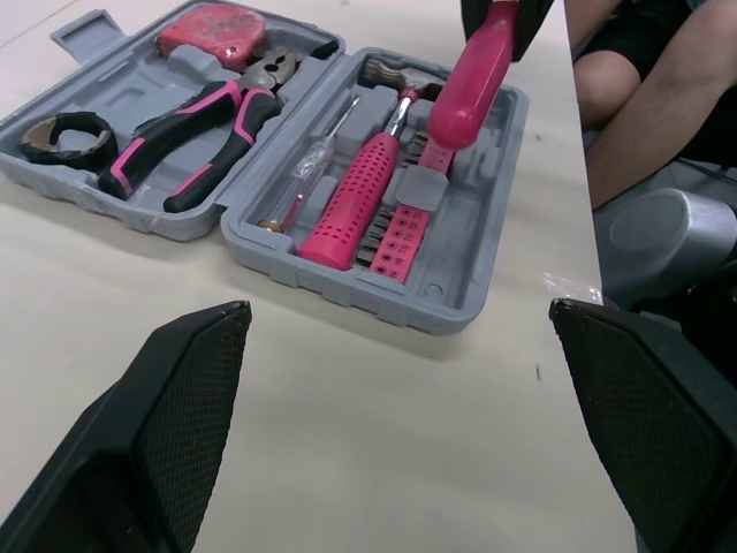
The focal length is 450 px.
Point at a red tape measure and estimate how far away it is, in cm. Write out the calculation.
Location: (213, 29)
Opposite edges: (170, 25), (261, 43)
Span in pixels = sqrt((261 - 170)^2 + (43 - 25)^2) = 93 px
Physical span ≈ 5.8 cm
Distance = focal length * physical span / span in pixels = 450 * 5.8 / 93 = 28.1 cm
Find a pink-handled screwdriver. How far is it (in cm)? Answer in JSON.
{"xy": [472, 75], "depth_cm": 16.5}
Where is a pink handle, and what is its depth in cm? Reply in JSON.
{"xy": [351, 195], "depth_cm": 21.0}
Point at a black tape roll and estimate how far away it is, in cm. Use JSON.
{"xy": [63, 137], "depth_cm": 21.7}
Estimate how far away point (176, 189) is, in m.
0.200
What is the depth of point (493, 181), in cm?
22.9
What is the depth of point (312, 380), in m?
0.161
